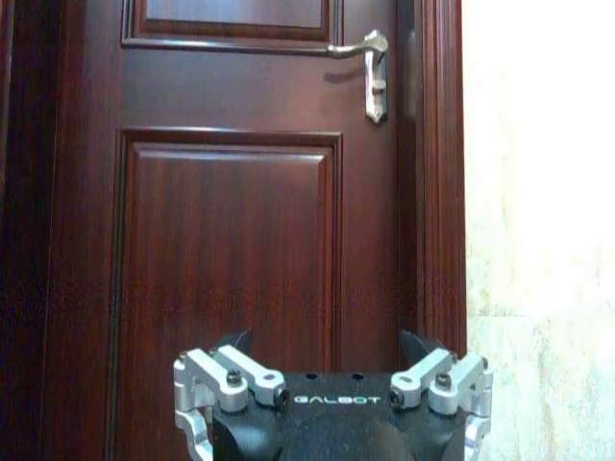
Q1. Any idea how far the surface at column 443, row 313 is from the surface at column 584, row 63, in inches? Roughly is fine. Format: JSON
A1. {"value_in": 17}

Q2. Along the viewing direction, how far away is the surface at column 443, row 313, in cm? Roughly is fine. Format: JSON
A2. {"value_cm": 51}

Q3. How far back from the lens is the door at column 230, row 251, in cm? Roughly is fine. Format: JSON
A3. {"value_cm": 62}

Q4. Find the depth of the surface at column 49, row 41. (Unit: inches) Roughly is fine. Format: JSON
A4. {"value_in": 23}

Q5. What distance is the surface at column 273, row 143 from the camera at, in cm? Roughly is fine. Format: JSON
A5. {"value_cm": 63}

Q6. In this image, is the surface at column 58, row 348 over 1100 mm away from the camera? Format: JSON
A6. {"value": false}

